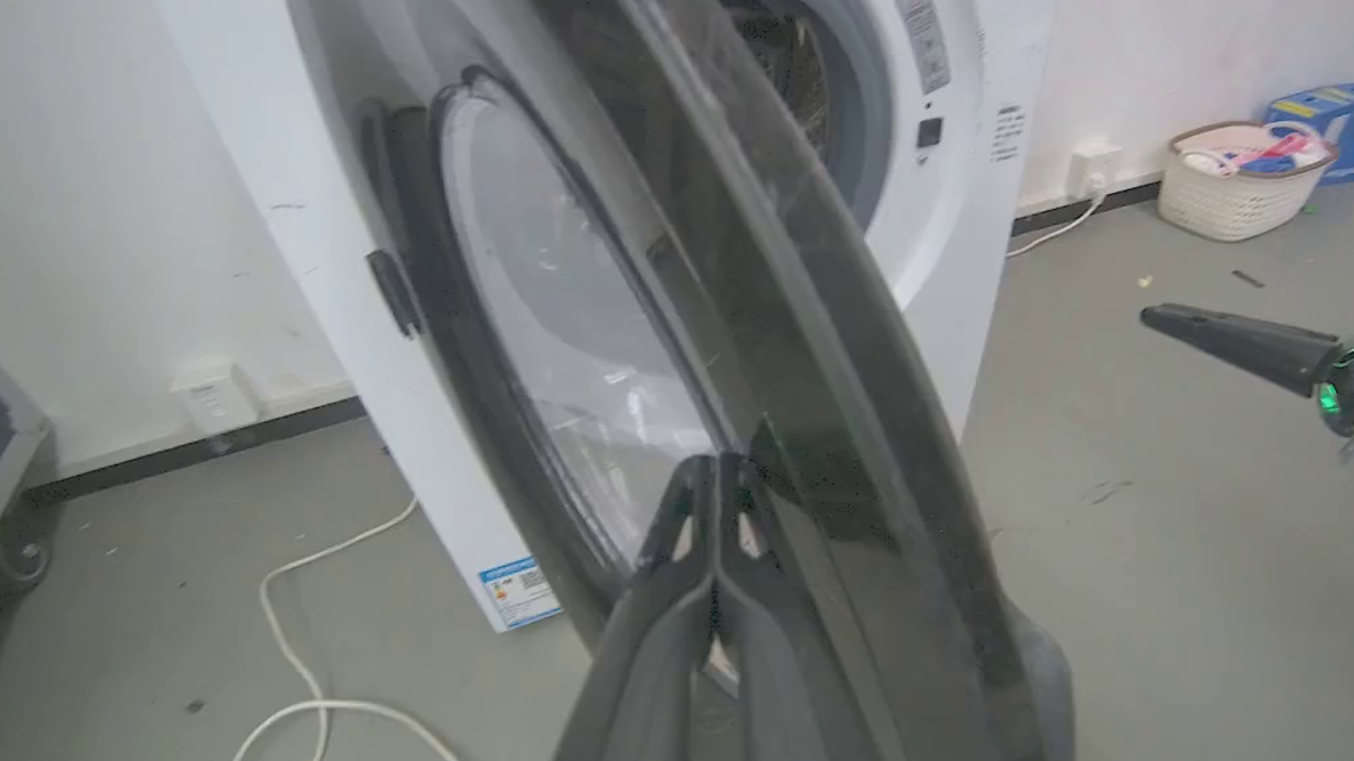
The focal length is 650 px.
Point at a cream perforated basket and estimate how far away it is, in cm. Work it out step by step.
Position in the image: (1230, 206)
Edge pixels: (1167, 164), (1307, 198)
Size in the image = sqrt((1307 - 1167)^2 + (198 - 164)^2) = 144 px
True size: about 27.7 cm
Distance from the camera = focal length * true size / size in the image = 650 * 27.7 / 144 = 125.0 cm
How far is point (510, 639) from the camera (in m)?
0.77
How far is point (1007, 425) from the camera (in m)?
0.97
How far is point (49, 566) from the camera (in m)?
0.94
